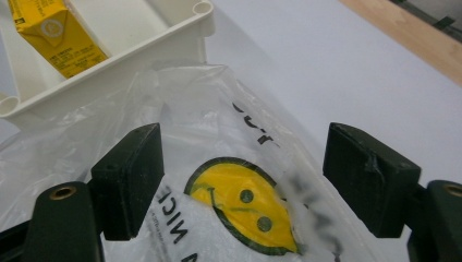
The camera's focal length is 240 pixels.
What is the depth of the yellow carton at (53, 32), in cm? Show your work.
Actual size ≈ 4.1 cm
Opposite edges: (34, 47), (74, 16)
Apparent size = √((74 − 34)² + (47 − 16)²) = 51 px
Depth = focal length × actual size ÷ apparent size = 240 × 4.1 ÷ 51 = 19.3 cm
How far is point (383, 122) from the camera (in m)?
0.226
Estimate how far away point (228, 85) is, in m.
0.175
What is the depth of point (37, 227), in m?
0.053
